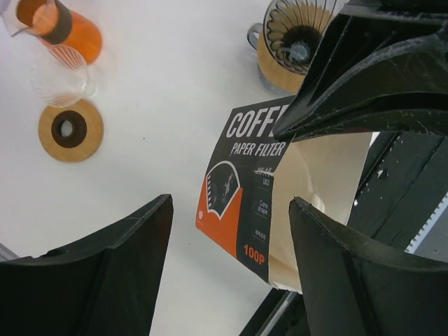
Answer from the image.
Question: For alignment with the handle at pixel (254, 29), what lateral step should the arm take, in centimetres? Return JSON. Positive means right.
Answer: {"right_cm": 4}

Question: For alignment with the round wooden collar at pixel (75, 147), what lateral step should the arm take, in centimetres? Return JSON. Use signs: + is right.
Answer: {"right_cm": -28}

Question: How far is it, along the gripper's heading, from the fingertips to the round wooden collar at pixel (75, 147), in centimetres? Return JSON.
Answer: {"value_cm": 26}

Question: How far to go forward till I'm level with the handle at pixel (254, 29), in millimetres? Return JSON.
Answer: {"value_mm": 388}

